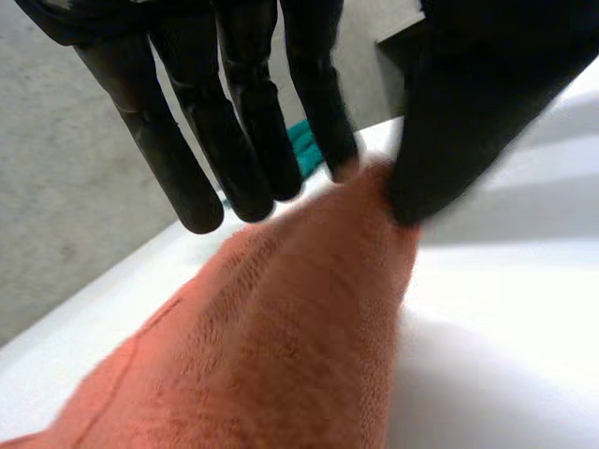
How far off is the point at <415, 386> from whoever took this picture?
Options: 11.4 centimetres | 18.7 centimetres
18.7 centimetres
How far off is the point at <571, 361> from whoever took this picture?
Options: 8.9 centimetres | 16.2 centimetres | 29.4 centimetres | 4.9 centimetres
16.2 centimetres
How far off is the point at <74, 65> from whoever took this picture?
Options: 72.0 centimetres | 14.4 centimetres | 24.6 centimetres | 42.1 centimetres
72.0 centimetres
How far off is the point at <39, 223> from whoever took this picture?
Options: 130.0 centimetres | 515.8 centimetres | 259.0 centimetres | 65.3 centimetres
65.3 centimetres
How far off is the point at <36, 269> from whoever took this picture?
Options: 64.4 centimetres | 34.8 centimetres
64.4 centimetres
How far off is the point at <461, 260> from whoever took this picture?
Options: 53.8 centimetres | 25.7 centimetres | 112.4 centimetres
25.7 centimetres
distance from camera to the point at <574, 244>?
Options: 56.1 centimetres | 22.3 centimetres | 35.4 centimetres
22.3 centimetres
